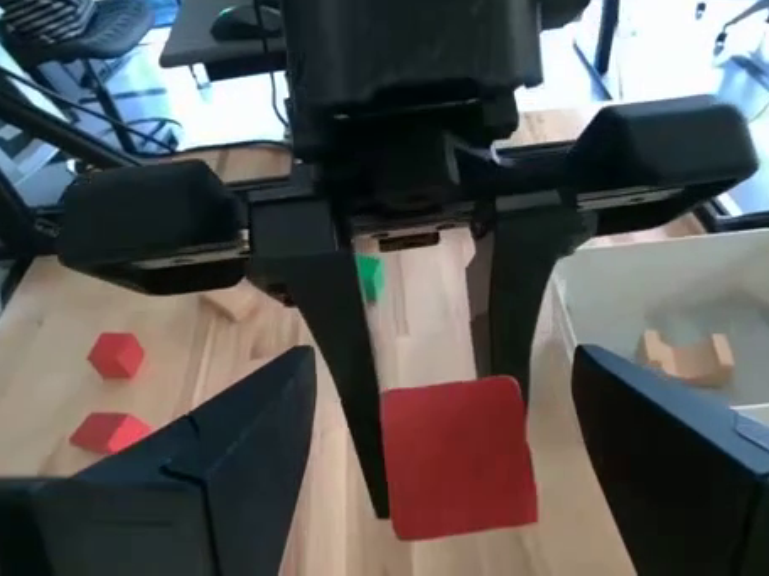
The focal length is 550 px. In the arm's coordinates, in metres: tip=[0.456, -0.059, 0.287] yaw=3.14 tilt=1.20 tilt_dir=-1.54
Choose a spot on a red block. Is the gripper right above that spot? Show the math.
Red block: at (457, 450)
Going straight down, the gripper lands at: (454, 428)
Gap right in the picture ≈ 0.000 m
Gap up in the picture ≈ -0.003 m
Picture right, in the arm's axes = (cos(yaw), sin(yaw)) = (cos(3.14), sin(3.14)) = (-1.000, 0.002)
Picture up, in the arm's axes = (-sin(yaw), cos(yaw)) = (-0.002, -1.000)
Move = gap right × picture right + gap up × picture up = 0.000 × (-1.000, 0.002) + (-0.003) × (-0.002, -1.000) = (0.000, 0.003) m
Target = tip + move = (0.456, -0.059) + (0.000, 0.003) = (0.456, -0.056) m
Distance to move = √(0.000² + 0.003²) = 0.003 m
Lined up (within 0.02 m)? 0.003 < 0.02, so yes
